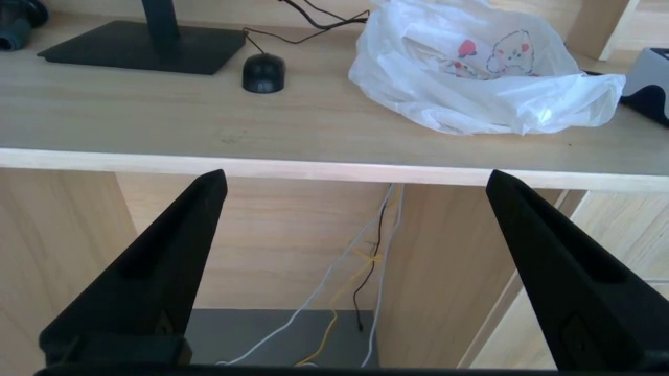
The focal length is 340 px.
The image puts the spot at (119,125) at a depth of 33.4 cm.
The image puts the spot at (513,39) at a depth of 50.5 cm.
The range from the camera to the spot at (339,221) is 101.4 cm.
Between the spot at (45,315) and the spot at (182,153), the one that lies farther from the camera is the spot at (45,315).
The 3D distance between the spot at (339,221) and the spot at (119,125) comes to 73.1 cm.
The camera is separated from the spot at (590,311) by 7.7 cm.
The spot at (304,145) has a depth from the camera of 32.3 cm.
